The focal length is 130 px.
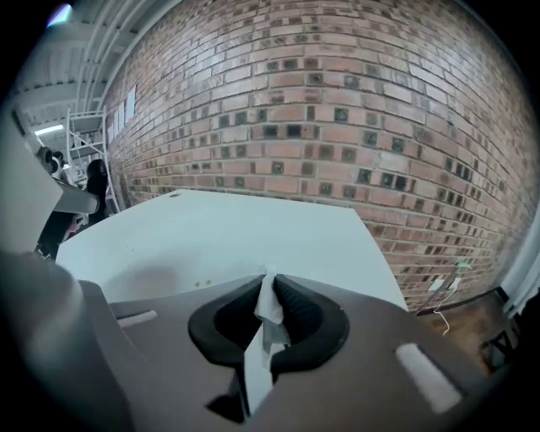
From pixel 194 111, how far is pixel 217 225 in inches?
21.26

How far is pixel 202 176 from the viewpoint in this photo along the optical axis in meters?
0.533

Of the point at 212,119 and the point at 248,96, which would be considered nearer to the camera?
the point at 248,96

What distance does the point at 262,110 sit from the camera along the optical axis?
35.5cm

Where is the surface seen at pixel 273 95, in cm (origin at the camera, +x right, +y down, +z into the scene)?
(0.8, -38.1, 32.6)

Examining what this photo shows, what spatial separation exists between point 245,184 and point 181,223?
10.86 inches

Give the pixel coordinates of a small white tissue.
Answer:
(269, 301)

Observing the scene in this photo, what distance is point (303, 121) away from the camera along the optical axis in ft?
1.105

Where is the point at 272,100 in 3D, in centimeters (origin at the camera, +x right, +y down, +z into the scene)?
(0.2, -36.6, 33.4)

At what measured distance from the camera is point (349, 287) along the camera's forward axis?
0.440ft

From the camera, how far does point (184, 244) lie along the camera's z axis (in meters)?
0.205

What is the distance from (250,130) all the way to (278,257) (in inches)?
16.57

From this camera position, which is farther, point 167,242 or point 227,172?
point 227,172

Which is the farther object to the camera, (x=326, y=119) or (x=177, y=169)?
(x=177, y=169)

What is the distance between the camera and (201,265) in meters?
0.165

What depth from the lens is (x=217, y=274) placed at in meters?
0.154

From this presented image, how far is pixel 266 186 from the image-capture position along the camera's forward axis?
0.461 meters

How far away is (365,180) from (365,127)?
165 mm
